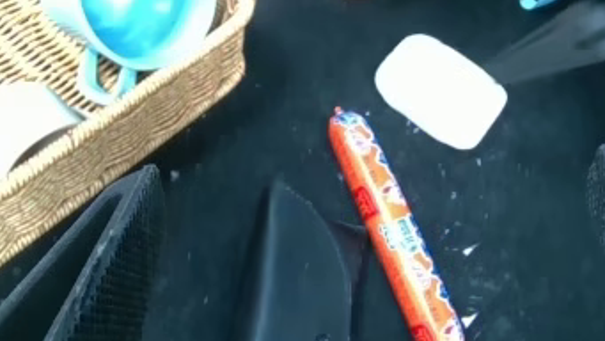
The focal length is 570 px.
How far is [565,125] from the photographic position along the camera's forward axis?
0.419 meters

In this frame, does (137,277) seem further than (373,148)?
No

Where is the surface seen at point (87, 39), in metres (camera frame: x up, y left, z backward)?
(0.065, 0.108, -0.297)

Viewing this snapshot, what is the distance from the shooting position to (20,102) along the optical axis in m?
0.301

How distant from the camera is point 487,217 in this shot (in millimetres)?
375

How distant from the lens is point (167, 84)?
1.061ft

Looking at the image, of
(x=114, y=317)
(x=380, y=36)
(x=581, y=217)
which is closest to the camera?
(x=114, y=317)

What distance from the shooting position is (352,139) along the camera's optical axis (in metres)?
0.360

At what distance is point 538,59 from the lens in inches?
11.84

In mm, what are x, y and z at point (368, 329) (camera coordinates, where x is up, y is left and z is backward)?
(-93, -39, -332)

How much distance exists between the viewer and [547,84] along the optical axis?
1.421 ft

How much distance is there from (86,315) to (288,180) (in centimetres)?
28.3

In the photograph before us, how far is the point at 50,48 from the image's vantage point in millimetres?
375

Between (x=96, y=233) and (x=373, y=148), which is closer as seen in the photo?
(x=96, y=233)

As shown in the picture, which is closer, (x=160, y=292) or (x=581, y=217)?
(x=160, y=292)

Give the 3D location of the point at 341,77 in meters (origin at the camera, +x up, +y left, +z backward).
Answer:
(0.065, -0.028, -0.408)

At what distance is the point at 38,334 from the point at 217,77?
0.290m

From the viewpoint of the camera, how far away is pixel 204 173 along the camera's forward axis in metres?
0.362

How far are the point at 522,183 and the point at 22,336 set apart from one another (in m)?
0.364

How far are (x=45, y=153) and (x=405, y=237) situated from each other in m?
0.198

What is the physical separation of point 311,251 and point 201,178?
9.2 cm

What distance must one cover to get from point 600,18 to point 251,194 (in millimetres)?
216

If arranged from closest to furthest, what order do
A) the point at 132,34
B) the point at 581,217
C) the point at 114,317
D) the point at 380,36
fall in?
the point at 114,317, the point at 132,34, the point at 581,217, the point at 380,36
